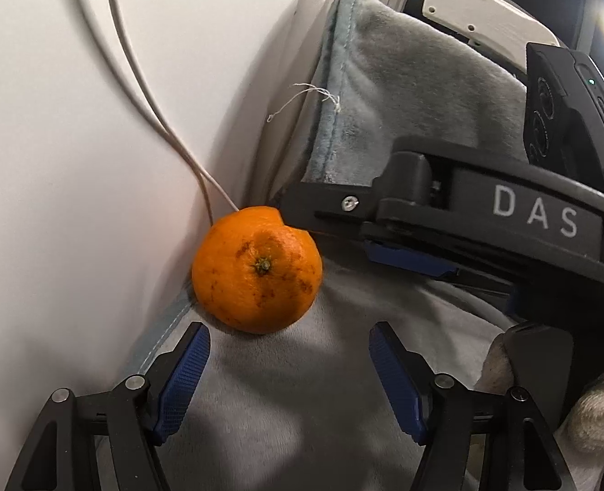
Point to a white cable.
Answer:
(135, 65)

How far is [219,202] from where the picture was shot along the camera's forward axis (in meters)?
0.15

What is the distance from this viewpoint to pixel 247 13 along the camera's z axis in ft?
0.28

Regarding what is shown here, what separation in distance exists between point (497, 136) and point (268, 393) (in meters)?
0.21

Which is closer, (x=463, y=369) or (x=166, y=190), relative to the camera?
(x=166, y=190)

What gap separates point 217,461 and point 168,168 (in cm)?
12.5

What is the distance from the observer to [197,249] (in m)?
0.14

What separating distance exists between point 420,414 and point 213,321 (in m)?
0.12

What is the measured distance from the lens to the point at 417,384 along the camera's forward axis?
72 mm

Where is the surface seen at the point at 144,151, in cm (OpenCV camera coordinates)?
(-4.7, -2.9, 7.1)

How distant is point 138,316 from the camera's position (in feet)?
0.33

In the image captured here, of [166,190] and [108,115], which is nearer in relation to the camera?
[108,115]

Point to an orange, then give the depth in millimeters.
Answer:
[257, 271], 127 millimeters

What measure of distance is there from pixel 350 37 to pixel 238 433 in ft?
0.70

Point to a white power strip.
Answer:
[477, 6]

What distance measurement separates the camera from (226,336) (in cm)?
14.3

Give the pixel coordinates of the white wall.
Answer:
(46, 156)

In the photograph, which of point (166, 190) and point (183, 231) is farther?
point (183, 231)

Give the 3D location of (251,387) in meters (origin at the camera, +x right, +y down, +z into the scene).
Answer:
(-0.025, 0.072, 0.126)

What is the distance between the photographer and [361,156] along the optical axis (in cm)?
13.9

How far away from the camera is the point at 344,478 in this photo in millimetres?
100
